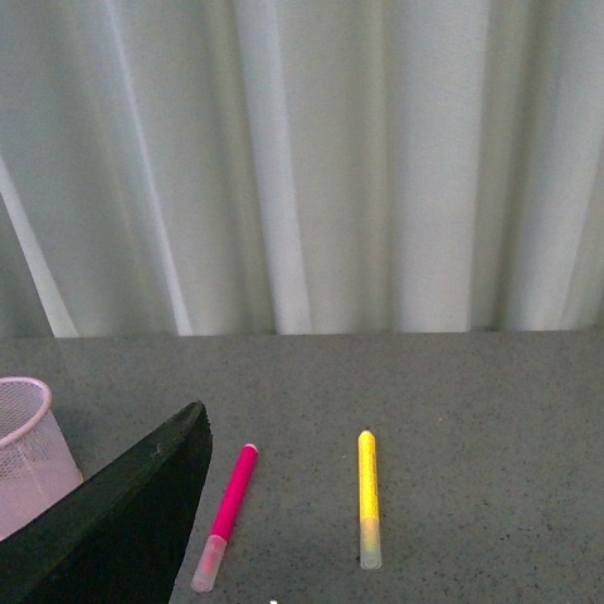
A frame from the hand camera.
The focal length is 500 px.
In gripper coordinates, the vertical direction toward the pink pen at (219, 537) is down.
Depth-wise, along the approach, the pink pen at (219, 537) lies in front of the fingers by 16.1 centimeters.
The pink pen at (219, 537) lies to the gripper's left.
